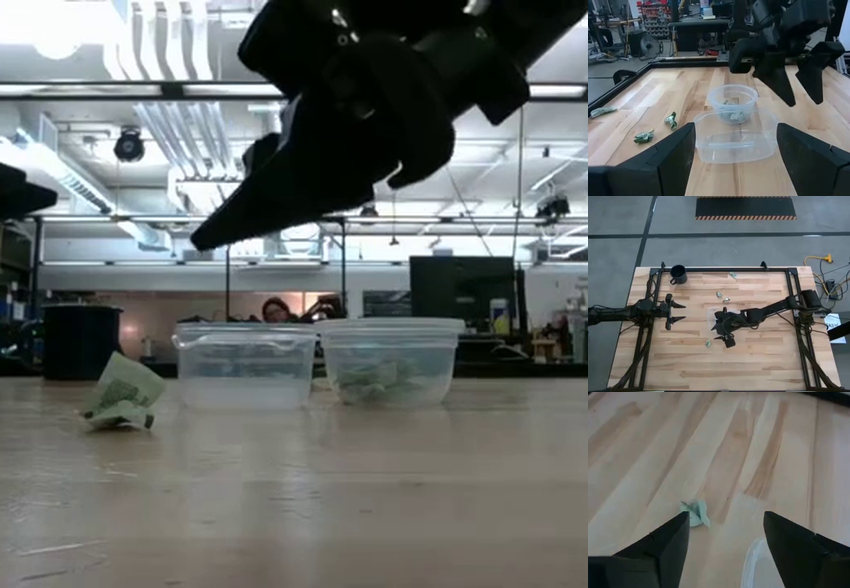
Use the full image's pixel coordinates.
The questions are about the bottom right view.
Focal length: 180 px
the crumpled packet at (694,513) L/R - left
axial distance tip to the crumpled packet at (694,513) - 0.079 m
